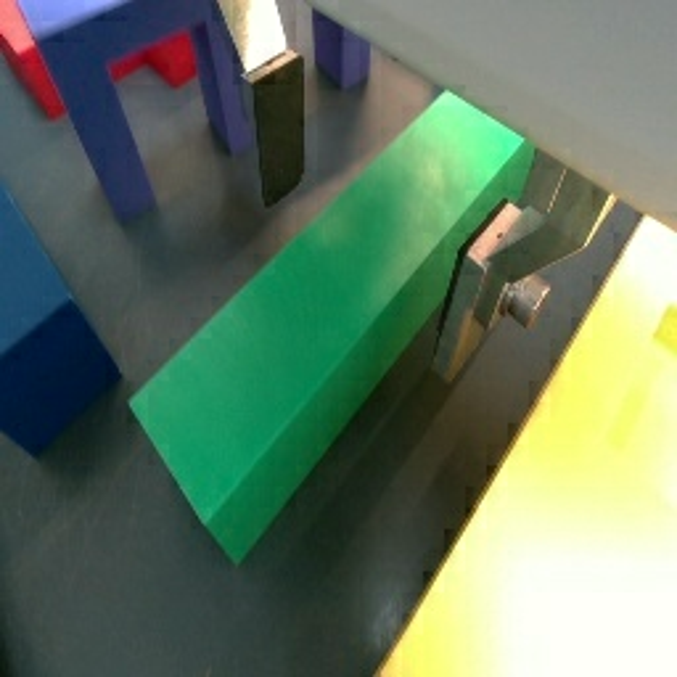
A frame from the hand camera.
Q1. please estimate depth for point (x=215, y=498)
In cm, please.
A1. 10.4 cm

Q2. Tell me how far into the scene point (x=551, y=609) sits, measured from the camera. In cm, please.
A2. 7.5 cm

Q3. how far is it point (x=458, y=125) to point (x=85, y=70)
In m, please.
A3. 0.146 m

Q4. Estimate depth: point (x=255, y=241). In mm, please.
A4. 191 mm

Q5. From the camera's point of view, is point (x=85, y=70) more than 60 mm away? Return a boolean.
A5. true

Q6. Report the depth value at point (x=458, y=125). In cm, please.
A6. 16.6 cm

